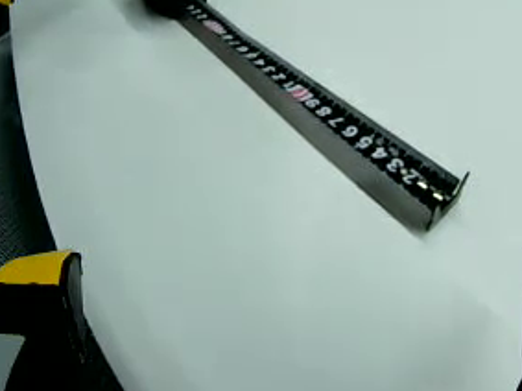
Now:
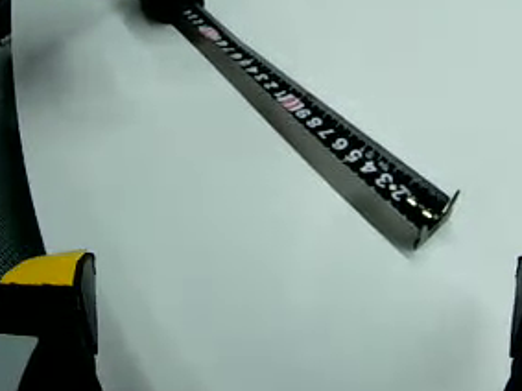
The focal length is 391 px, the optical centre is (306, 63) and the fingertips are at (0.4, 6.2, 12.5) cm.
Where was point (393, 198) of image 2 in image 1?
[405, 181]
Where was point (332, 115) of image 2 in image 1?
[341, 104]
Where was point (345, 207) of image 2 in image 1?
[356, 192]
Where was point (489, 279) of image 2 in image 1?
[498, 260]
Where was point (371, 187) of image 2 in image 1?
[383, 171]
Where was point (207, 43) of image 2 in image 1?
[212, 37]
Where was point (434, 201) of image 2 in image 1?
[444, 184]
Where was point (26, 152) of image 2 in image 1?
[31, 149]
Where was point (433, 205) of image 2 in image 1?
[443, 187]
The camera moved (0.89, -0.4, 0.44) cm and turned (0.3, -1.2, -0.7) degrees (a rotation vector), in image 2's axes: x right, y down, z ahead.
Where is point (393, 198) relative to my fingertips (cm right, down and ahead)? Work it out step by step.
Same point in image 1: (405, 181)
Lens distortion: small
Without the rotation = (405, 181) rotated by (-0.3, 1.2, 0.7) degrees = (412, 185)
Disparity in x = 412 - 393 = 19 px
Pixels from centre = 412 - 306 = 106 px
Depth = (focal length × move right - pixels from centre × move ahead) / disparity = (391 × 0.89 - 106 × 0.44) / 19 = (347.99 - 46.64) / 19 = 301.35 / 19 = 15.9 cm
Right of the camera ≈ 3.8 cm
Down from the camera ≈ 5.8 cm
Offset = (right, down, depth) - fingertips = (3.8, 5.8, 15.9) - (0.4, 6.2, 12.5) = (3.4, -0.4, 3.4) cm
Would closing now pinch that exact spot? no
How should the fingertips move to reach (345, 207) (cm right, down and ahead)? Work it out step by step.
Same point in image 1: (356, 192)
Lens distortion: small
Without the rotation = (356, 192) rotated by (-0.3, 1.2, 0.7) degrees = (363, 195)
Disparity in x = 363 - 345 = 18 px
Pixels from centre = 363 - 306 = 57 px
Depth = (focal length × move right - pixels from centre × move ahead) / disparity = (391 × 0.89 - 57 × 0.44) / 18 = (347.99 - 25.08) / 18 = 322.91 / 18 = 17.9 cm
Right of the camera ≈ 1.9 cm
Down from the camera ≈ 7.0 cm
Offset = (right, down, depth) - fingertips = (1.9, 7.0, 17.9) - (0.4, 6.2, 12.5) = (1.5, 0.8, 5.4) cm
Would closing now pinch that exact spot? no
